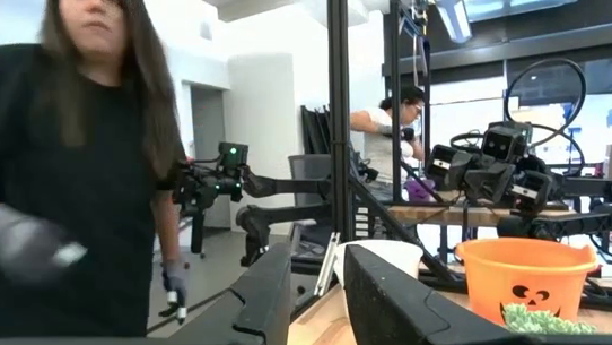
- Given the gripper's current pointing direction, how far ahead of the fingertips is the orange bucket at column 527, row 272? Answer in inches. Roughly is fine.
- Around 11 inches.
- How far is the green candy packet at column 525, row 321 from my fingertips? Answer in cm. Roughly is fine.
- Around 29 centimeters.
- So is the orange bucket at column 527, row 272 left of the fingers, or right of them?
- Right.
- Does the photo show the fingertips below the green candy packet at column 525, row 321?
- No.
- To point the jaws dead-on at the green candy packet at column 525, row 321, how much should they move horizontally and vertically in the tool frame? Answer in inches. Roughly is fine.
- Right 8 inches and down 6 inches.
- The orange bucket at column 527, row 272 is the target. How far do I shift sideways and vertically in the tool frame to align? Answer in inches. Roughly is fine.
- Right 11 inches and down 7 inches.
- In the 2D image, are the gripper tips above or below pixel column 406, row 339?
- Above.
